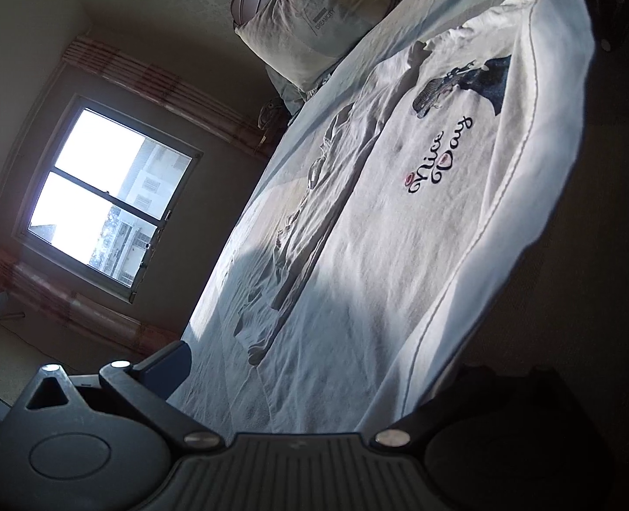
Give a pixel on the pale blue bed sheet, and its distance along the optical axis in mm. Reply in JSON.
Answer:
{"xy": [393, 22], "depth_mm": 599}

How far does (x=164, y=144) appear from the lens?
2440mm

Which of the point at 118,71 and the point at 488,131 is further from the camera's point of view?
the point at 118,71

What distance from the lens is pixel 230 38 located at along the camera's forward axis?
5.869 feet

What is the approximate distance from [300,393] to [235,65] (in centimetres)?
250.0

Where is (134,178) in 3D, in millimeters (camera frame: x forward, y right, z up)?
(2430, -1531, 675)

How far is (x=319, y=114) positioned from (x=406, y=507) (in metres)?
0.89

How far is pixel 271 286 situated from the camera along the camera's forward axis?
46.3 cm

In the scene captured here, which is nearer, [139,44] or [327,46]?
[327,46]

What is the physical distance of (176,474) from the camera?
1.79 inches

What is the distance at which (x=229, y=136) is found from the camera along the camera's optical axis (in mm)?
2387

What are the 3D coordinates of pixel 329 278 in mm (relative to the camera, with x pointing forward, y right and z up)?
(312, 15, -22)

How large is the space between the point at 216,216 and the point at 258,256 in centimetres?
200.9

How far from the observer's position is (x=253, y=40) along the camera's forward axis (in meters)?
1.05

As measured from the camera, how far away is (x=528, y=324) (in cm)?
11.5

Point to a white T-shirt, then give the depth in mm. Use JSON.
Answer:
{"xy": [388, 244], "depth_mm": 243}

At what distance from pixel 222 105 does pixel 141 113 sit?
2.360 ft

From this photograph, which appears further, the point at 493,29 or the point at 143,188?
the point at 143,188

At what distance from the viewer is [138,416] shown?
64mm

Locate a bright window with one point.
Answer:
[100,205]
